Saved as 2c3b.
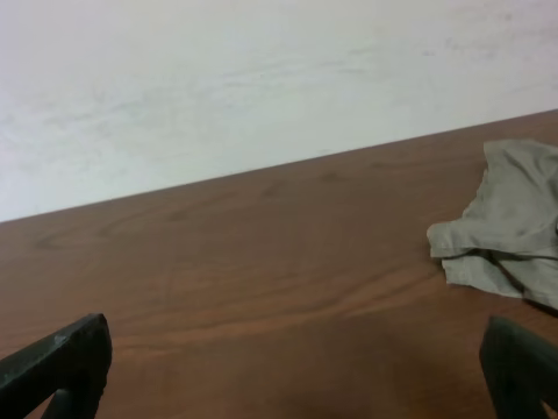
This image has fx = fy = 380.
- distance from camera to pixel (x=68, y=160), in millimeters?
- 586mm
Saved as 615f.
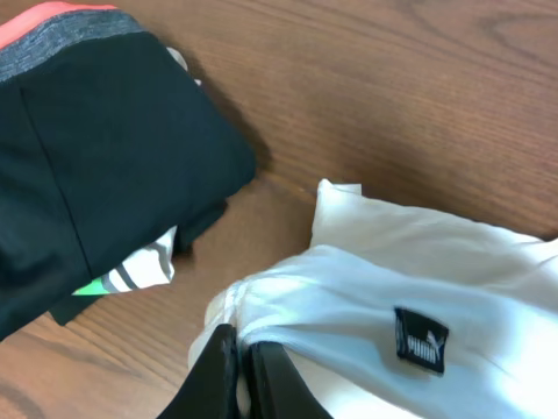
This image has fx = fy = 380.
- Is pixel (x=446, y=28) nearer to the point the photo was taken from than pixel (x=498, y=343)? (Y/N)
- N
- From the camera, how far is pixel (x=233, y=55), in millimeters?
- 391mm
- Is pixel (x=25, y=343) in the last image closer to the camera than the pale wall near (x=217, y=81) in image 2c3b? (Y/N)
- Y
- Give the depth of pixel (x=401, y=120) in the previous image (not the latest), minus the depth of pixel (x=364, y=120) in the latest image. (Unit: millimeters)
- 222mm
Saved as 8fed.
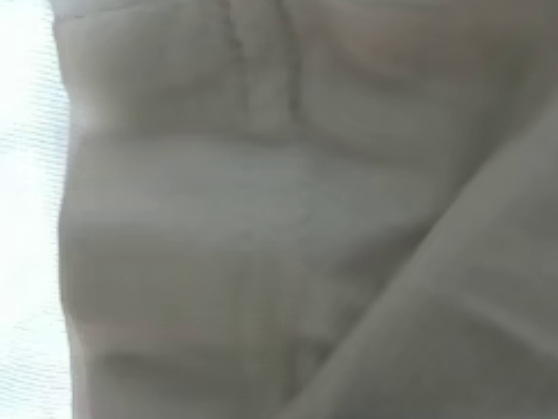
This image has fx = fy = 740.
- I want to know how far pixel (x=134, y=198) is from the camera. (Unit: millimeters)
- 91mm
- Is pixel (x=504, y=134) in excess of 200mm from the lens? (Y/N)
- N
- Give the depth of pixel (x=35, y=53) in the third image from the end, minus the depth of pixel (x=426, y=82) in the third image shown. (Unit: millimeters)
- 429mm
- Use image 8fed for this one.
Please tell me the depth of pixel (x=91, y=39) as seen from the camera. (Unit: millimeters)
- 88mm
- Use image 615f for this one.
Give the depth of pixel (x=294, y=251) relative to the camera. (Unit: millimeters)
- 316mm
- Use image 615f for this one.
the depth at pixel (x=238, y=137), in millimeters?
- 278mm
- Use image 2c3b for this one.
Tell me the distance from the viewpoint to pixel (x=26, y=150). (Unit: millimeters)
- 576mm
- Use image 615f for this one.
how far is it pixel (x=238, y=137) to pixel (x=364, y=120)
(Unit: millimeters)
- 141mm
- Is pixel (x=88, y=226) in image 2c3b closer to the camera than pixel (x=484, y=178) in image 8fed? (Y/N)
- N
